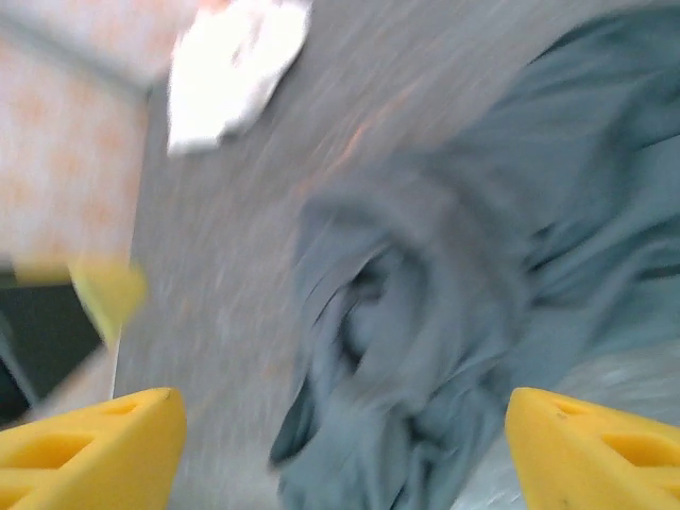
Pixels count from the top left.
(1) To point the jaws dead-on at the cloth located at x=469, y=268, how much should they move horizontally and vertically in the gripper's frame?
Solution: Right 9 cm; down 7 cm.
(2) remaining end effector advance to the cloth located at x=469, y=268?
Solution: About 19 cm.
